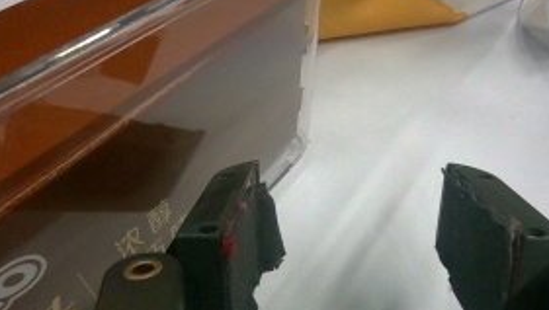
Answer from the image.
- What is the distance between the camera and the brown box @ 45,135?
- About 7.2 cm
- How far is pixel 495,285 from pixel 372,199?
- About 7.1 cm
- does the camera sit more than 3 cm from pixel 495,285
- Yep
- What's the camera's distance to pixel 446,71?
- About 19.2 cm
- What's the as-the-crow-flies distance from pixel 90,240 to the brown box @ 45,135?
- About 2.2 cm
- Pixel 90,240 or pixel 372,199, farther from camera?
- Pixel 372,199
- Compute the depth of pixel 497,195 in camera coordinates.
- About 7.9 cm
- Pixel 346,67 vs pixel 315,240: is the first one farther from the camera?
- Yep
